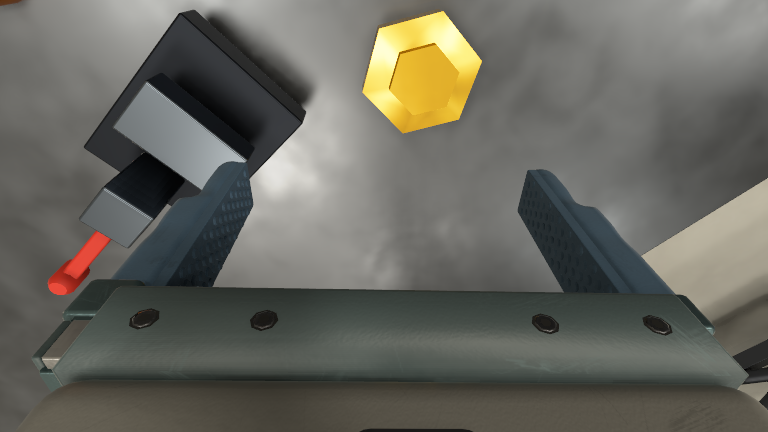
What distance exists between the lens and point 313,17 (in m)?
0.318

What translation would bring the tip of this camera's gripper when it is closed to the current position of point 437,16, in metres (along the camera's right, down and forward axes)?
(0.039, -0.140, 0.138)

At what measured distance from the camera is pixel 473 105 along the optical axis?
36.3cm

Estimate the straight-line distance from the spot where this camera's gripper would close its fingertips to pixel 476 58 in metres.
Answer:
0.207

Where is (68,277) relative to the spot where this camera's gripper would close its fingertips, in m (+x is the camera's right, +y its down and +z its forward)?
(-0.234, 0.057, 0.129)

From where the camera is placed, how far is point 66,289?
0.957 ft

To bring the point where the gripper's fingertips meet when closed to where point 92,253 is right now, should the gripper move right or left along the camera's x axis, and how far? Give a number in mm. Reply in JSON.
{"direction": "left", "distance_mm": 211}

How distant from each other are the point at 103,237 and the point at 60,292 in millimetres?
60

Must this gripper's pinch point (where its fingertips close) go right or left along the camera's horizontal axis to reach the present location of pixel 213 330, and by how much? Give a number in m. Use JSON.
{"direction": "left", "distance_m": 0.031}

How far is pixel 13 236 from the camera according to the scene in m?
0.408

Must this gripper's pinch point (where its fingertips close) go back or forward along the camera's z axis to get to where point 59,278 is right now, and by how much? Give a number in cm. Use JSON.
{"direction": "forward", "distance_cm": 12.6}

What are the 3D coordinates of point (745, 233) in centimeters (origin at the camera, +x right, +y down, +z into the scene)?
(147.5, 7.1, 162.3)

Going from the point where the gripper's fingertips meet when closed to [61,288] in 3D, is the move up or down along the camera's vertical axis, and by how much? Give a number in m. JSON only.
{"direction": "down", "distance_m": 0.065}

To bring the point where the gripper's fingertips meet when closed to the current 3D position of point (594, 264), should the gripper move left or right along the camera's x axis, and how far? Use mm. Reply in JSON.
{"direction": "right", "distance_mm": 57}

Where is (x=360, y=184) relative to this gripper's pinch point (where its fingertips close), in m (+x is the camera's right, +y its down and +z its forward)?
(-0.025, -0.020, 0.235)

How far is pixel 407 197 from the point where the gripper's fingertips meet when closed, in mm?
247

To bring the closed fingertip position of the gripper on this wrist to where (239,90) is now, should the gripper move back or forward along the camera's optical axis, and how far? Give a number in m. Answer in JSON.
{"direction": "forward", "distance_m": 0.137}

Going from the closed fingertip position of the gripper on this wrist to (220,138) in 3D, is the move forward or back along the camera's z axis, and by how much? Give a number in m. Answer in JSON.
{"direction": "forward", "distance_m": 0.115}
